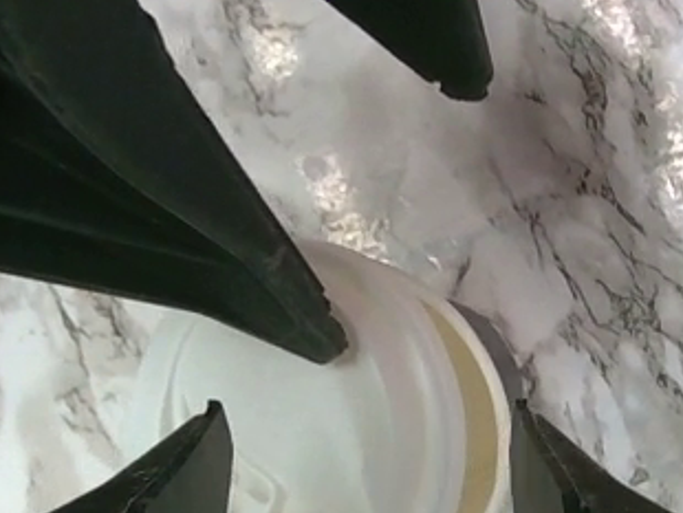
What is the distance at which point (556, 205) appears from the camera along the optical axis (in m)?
0.29

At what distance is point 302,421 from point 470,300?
127 millimetres

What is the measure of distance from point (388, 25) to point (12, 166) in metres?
0.10

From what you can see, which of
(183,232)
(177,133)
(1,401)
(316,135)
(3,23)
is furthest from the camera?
(1,401)

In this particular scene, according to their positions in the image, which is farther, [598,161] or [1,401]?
[1,401]

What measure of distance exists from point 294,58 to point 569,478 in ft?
0.82

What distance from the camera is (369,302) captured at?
0.617ft

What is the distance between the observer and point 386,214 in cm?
31.5

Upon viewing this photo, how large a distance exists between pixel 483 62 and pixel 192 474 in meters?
0.13

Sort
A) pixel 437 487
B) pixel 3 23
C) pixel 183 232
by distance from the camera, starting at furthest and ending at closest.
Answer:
pixel 437 487
pixel 183 232
pixel 3 23

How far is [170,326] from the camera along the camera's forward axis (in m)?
0.21

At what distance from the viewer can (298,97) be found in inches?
13.01

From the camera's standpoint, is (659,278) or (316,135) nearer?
(659,278)

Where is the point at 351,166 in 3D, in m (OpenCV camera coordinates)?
(0.004, -0.033, 0.321)

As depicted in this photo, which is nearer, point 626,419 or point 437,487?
point 437,487

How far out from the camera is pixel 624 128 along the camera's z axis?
28.5 cm

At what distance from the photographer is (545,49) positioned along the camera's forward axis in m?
0.30

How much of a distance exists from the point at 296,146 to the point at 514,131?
0.08m

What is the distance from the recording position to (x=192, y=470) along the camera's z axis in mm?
125

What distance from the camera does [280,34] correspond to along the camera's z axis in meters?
0.33

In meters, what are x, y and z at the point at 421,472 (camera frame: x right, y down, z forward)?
(0.017, 0.045, 0.178)

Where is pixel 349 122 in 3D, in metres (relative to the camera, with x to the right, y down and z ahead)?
(0.003, -0.049, 0.322)
